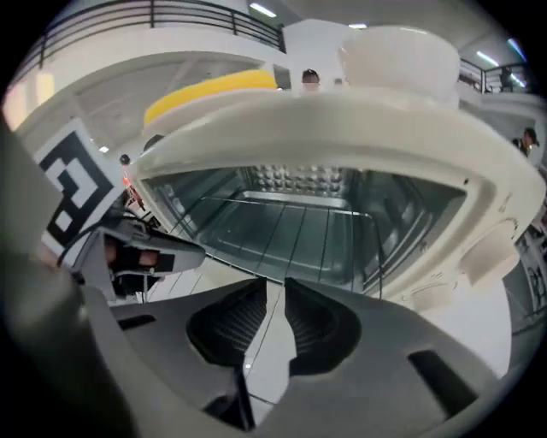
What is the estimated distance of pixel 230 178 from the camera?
1.091 feet

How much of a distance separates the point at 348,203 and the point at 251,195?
0.265 meters

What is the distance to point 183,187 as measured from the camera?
0.215 m

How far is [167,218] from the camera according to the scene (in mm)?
194

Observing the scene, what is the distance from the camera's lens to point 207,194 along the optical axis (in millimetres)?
273

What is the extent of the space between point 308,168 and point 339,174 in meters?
0.077

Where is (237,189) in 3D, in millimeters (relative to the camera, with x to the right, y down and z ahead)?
(-108, -74, 365)

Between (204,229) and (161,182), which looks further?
(204,229)

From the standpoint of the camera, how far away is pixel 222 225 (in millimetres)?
318

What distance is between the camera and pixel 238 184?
363 mm

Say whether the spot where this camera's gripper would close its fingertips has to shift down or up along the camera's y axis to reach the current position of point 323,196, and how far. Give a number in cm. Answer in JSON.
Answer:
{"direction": "up", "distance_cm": 10.3}

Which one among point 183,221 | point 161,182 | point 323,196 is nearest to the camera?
point 161,182

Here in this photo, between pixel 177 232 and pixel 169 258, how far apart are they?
0.149 meters

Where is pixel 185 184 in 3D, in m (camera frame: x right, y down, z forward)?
(-0.172, -0.059, 0.217)

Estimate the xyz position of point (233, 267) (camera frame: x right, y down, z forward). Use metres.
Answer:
(-0.085, 0.110, 0.253)

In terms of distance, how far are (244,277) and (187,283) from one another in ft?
0.498

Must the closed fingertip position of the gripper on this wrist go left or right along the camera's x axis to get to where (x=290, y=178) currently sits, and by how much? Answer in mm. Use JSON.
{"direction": "right", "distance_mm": 50}

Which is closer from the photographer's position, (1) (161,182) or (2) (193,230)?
(1) (161,182)

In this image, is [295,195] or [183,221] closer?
[183,221]

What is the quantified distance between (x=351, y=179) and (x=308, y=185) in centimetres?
10.7

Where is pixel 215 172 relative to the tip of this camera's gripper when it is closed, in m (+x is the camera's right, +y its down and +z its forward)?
(-0.133, -0.155, 0.179)

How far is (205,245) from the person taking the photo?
26.7cm

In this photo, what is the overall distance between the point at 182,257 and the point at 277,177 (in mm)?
294

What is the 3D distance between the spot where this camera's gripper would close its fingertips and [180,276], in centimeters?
30.2

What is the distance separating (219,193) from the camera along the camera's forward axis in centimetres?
30.7

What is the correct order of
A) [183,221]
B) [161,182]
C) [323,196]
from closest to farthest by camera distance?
[161,182], [183,221], [323,196]

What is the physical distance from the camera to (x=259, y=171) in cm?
35.4
